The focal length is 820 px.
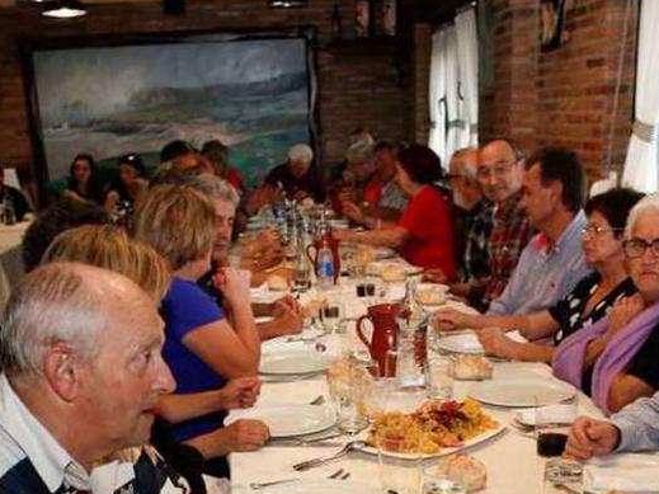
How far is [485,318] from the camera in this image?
306 centimetres

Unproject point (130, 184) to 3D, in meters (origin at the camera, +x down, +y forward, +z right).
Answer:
(-0.55, 7.24, -1.75)

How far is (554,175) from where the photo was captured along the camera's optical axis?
3.19 m

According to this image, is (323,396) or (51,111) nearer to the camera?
(323,396)

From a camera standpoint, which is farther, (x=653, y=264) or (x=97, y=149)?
(x=97, y=149)

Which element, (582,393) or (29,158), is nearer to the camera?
(582,393)

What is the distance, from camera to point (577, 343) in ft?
8.05

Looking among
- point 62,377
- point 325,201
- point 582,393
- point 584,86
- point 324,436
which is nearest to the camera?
point 62,377

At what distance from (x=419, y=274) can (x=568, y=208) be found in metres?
0.95

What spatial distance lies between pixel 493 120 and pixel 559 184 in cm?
277

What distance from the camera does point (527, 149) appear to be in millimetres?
5436

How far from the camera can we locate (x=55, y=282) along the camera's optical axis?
3.83 ft

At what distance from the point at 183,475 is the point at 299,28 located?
8177mm

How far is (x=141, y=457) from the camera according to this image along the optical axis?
1464mm

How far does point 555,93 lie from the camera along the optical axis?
496 centimetres

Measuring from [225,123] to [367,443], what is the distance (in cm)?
830

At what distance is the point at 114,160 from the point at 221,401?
26.4 feet

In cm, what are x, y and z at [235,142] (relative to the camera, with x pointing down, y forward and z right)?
(-123, 975, -111)

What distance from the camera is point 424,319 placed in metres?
2.43

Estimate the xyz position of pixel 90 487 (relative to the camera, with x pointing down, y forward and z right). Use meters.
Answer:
(0.36, 1.22, -0.35)

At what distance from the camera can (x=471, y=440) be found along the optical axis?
1781 mm

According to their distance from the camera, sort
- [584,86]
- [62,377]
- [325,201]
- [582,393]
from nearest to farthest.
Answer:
[62,377] → [582,393] → [584,86] → [325,201]

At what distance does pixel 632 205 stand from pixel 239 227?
3455 millimetres
